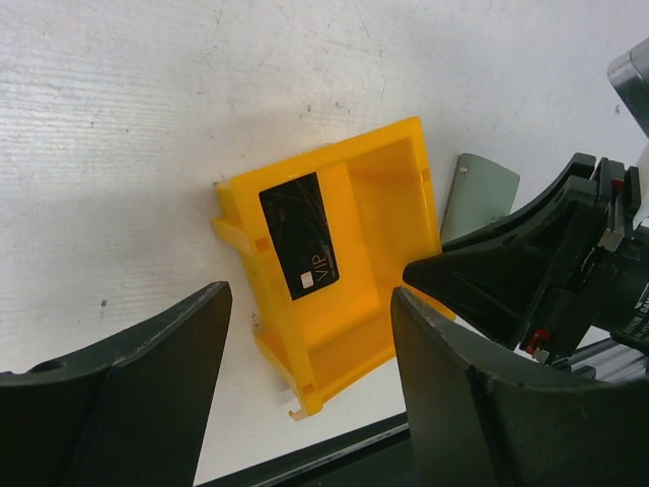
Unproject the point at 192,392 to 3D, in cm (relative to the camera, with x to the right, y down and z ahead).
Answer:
(-3.6, 4.0, 10.9)

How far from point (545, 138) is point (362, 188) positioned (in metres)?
0.26

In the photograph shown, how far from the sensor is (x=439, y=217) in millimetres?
365

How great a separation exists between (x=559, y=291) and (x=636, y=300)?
0.03 metres

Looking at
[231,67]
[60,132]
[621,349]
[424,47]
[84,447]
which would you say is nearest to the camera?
[84,447]

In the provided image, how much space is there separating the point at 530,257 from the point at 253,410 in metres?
0.22

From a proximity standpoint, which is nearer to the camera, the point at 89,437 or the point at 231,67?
the point at 89,437

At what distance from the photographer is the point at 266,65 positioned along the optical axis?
0.26 m

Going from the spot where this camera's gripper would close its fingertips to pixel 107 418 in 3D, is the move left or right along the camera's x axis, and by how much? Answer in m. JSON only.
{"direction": "left", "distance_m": 0.032}

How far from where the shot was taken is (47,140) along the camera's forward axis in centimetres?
20.6

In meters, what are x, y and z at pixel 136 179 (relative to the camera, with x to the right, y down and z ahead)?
(-0.109, -0.040, 0.231)

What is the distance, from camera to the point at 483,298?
0.776ft

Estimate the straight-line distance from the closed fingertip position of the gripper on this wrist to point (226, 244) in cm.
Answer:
13.1

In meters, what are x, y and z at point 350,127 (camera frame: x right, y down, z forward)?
(0.021, -0.091, 0.300)

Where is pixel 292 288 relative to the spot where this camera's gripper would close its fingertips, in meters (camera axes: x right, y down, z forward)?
(-0.016, 0.012, 0.134)

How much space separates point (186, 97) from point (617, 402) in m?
0.25

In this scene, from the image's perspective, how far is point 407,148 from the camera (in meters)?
0.24

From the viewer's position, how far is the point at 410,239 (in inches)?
10.77

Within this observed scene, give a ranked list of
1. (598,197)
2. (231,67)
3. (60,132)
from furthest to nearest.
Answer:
(231,67) → (60,132) → (598,197)

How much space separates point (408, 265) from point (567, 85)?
32.7 centimetres

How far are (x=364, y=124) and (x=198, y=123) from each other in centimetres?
12.7

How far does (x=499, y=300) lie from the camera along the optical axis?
230 millimetres

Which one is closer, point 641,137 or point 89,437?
point 89,437

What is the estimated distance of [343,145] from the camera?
0.693ft

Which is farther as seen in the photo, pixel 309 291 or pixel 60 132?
pixel 309 291

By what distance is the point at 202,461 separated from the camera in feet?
0.92

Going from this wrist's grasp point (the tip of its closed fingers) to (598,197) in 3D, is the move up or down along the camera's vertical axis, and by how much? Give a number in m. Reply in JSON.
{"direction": "up", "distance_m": 0.040}
